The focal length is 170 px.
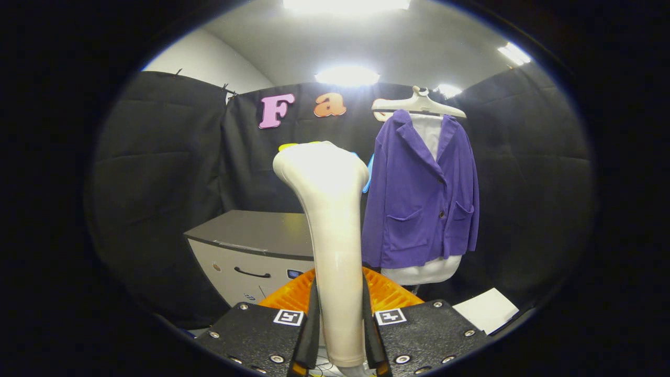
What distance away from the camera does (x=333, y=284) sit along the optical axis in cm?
9.9

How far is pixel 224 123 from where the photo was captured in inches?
35.62

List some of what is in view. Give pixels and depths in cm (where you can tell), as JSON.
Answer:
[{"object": "pale hanger", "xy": [419, 104]}, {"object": "white sheet", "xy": [487, 309]}, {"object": "grey cabinet", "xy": [251, 246], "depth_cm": 35.6}, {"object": "purple jacket", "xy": [421, 199], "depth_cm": 49.5}, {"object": "garment steamer", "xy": [330, 220], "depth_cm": 11.8}, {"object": "orange ribbed tray", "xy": [387, 293], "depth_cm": 8.9}]

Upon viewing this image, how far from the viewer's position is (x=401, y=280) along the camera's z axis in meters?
0.526

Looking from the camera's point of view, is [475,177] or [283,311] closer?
[283,311]

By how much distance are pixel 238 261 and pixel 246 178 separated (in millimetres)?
821

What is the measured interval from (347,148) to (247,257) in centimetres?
93.2

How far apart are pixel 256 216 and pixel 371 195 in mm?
429

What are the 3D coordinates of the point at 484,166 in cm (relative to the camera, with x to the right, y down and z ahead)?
(87.6, -19.8, 75.1)

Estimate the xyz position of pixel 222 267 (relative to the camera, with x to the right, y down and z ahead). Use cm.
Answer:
(-33.0, 23.3, 35.9)

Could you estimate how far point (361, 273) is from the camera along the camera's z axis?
0.362ft

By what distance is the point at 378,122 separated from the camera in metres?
1.048

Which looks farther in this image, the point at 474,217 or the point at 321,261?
the point at 474,217

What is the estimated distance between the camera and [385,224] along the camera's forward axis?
0.522 metres

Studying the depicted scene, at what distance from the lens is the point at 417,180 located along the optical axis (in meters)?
0.494

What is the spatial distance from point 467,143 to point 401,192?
33.3 cm

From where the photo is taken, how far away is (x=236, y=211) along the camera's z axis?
65.5 cm
